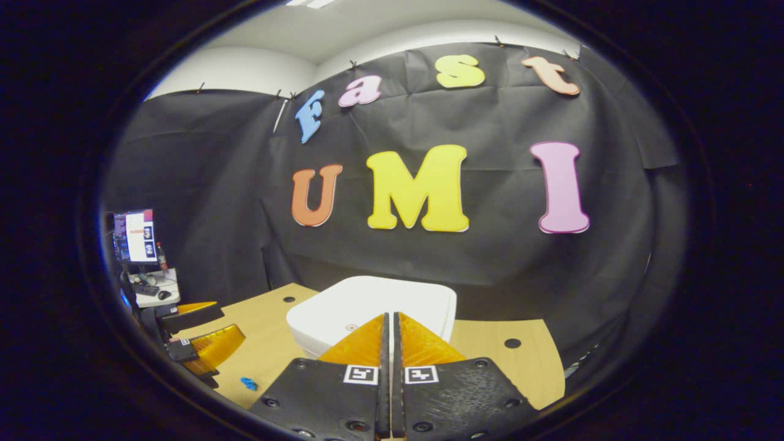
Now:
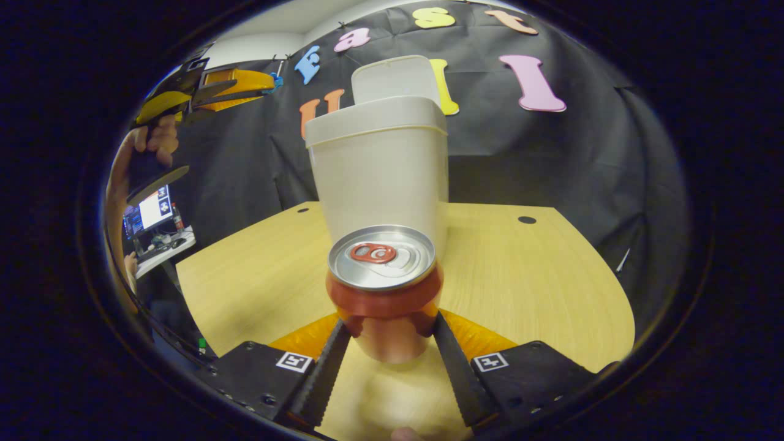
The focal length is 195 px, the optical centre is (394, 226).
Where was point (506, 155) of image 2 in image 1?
[508, 280]
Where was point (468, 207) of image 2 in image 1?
[459, 327]
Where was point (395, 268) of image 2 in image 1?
out of view
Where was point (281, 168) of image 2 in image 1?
[269, 237]
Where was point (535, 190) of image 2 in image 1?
[529, 310]
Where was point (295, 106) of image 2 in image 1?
[289, 171]
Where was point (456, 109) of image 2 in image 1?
[465, 225]
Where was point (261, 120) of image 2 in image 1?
[253, 177]
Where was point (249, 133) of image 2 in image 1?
[239, 191]
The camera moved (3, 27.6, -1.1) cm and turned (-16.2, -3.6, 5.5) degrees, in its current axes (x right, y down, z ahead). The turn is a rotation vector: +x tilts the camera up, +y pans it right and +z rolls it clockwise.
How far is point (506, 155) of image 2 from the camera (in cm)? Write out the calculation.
In image 1: (508, 280)
Lens distortion: too large to triangulate
Estimated depth ≈ 53.0 cm
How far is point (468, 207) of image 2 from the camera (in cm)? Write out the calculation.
In image 1: (459, 327)
Lens distortion: too large to triangulate
Estimated depth ≈ 63.8 cm
